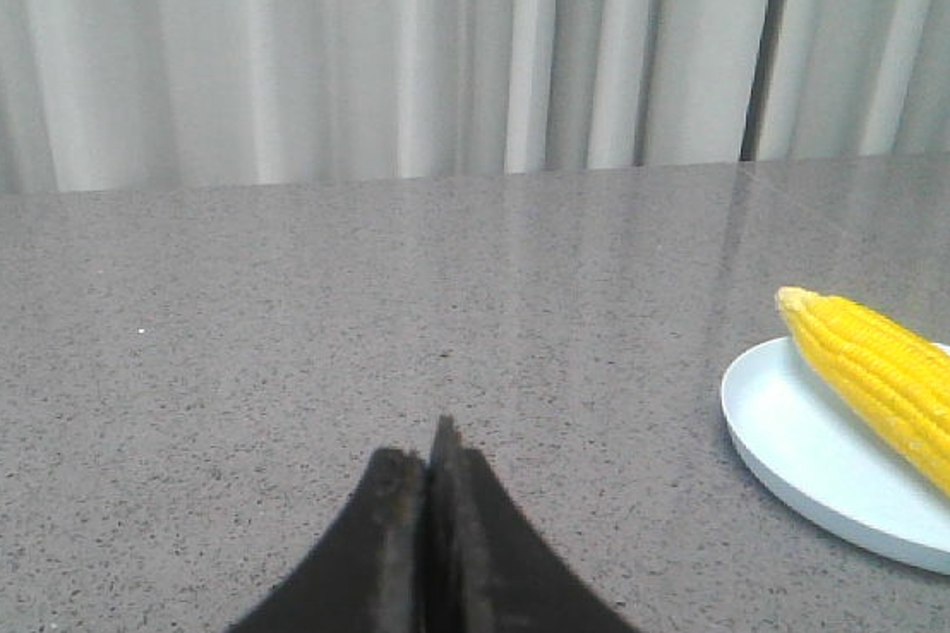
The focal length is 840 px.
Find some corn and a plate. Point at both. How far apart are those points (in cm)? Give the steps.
Corn: at (892, 391), depth ≈ 39.5 cm
Plate: at (808, 457), depth ≈ 40.8 cm
Offset across the image ≈ 4.7 cm
Depth offset = 40.8 - 39.5 = 1.3 cm
Distance = √(offset across the image² + depth offset²) = √(4.7² + 1.3²) = 4.9 cm
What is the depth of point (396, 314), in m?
0.548
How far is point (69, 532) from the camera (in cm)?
36.5
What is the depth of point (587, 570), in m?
0.345
